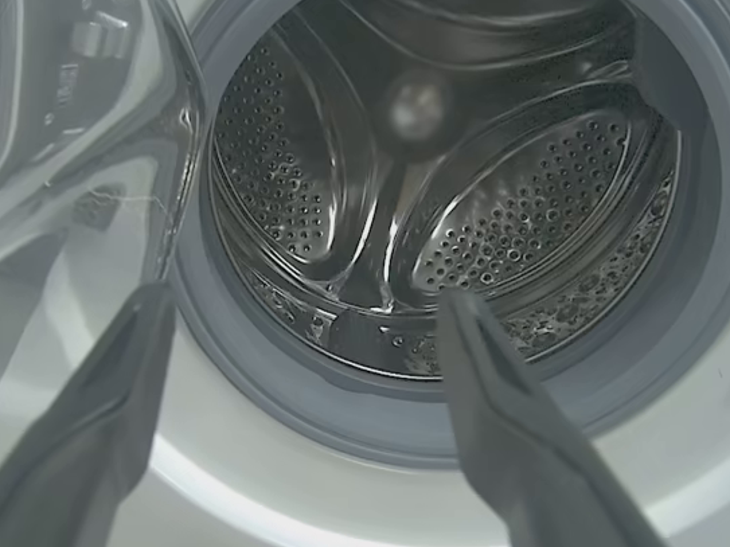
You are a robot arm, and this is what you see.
What's the range from the camera to the drum at (447, 170)? Use m. No need to be exact.
0.71
Camera distance of the spot at (598, 136)? Use m. No need to be exact.
0.67
What's the depth of the spot at (636, 473) in this frame? Use m. No need to be exact.
0.43
closest to cam between the spot at (284, 176) and the spot at (592, 395)?
spot at (592, 395)
distance camera the spot at (269, 332)
Use m. No need to be exact.
0.44
How far away from the viewer does the spot at (379, 501) sit? Use m. No need to be exact.
0.45
the spot at (401, 445) further than 0.22 m from cam
yes
